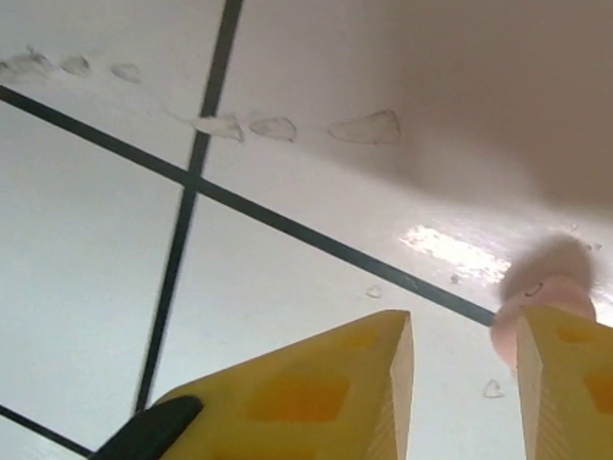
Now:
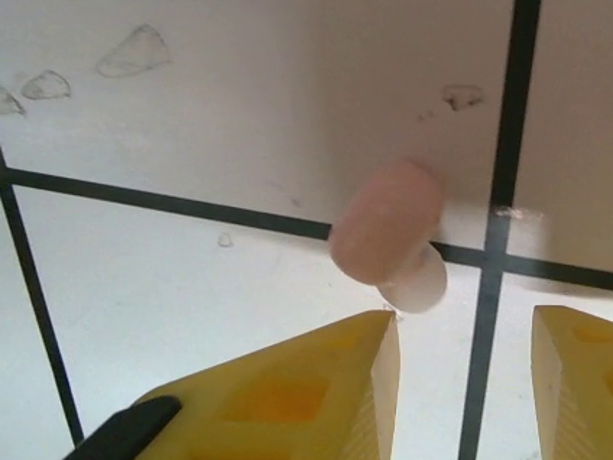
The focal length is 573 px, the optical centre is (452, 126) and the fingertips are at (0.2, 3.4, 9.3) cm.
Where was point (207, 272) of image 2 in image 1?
[342, 312]
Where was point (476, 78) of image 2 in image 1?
out of view
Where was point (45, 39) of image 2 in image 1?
[293, 93]
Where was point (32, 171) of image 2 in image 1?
[223, 187]
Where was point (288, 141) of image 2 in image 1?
[472, 232]
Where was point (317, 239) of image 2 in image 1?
[460, 314]
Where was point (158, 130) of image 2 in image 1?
[359, 190]
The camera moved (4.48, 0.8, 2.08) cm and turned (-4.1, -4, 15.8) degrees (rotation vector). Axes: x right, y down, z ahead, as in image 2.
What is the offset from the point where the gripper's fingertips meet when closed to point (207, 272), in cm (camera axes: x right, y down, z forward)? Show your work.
Match in image 1: (342, 312)
Lens distortion: small
Without the rotation = (342, 312) rotated by (4.1, 4, -15.8) degrees = (432, 284)
Disparity in x = 432 - 207 = 225 px
Pixels from centre = 432 - 452 = -20 px
Depth = (focal length · move right - pixels from centre · move ahead) / disparity = (573 · 4.48 - (-20) · 2.08) / 225 = (2567.04 - (-41.6)) / 225 = 2608.64 / 225 = 11.6 cm
Right of the camera = (x - centre x) · depth / focal length = (207 - 452) · 11.6 / 573 = -5.0 cm
Down from the camera = (y - centre y) · depth / focal length = (272 - 126) · 11.6 / 573 = 3.0 cm
From the fingertips = (right, down, depth) - fingertips = (-5.0, 3.0, 11.6) - (0.2, 3.4, 9.3) = (-5.2, -0.4, 2.3) cm
Between the fingers? no
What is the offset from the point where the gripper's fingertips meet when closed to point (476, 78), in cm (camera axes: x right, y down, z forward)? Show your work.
Match in image 1: out of view, so can't triangulate
Estimated depth ≈ 8.8 cm
Right of the camera = (x - centre x) · depth / focal length = (476 - 452) · 8.8 / 573 = 0.4 cm
Down from the camera = (y - centre y) · depth / focal length = (78 - 126) · 8.8 / 573 = -0.7 cm
From the fingertips = (right, down, depth) - fingertips = (0.4, -0.7, 8.8) - (0.2, 3.4, 9.3) = (0.2, -4.1, -0.5) cm
Between the fingers? no
